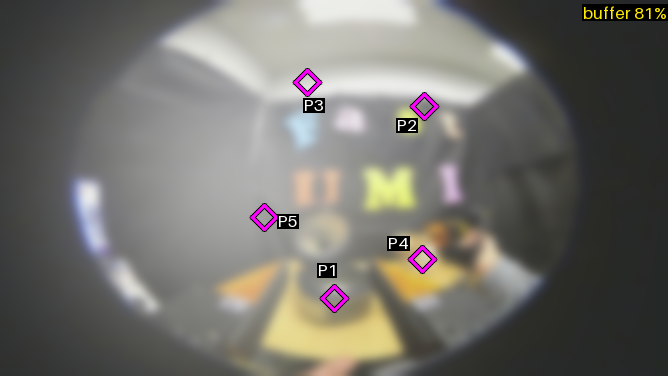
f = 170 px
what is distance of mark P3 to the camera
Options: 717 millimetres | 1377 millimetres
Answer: 1377 millimetres
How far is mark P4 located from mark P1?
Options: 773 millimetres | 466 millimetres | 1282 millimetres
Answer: 466 millimetres
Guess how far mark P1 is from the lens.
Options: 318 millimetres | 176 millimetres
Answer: 318 millimetres
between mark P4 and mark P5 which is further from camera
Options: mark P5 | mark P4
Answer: mark P5
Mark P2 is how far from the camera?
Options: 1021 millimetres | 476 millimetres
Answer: 1021 millimetres
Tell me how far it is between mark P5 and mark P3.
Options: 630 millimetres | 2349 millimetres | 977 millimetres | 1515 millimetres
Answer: 1515 millimetres
